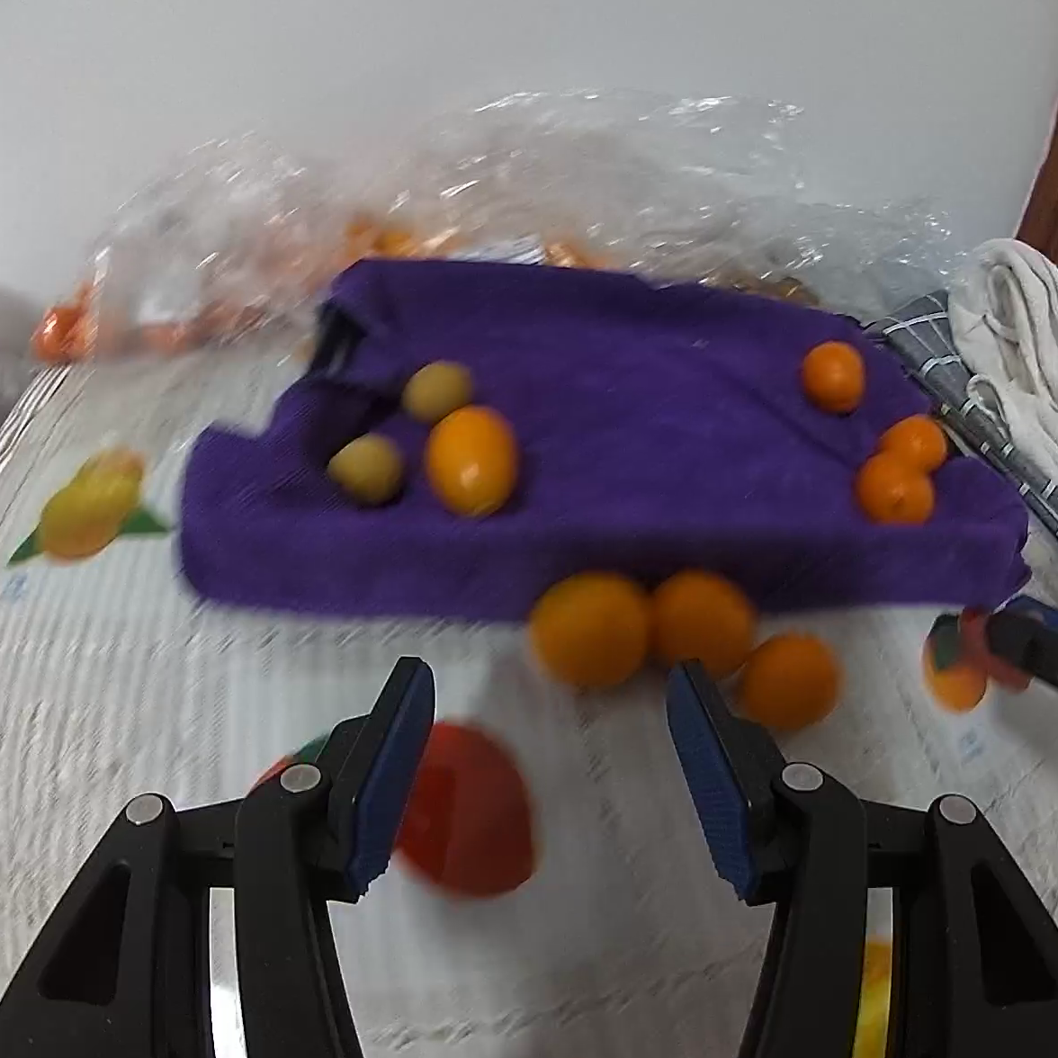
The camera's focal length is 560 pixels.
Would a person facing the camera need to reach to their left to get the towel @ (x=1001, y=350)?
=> yes
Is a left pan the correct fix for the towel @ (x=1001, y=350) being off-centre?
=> no
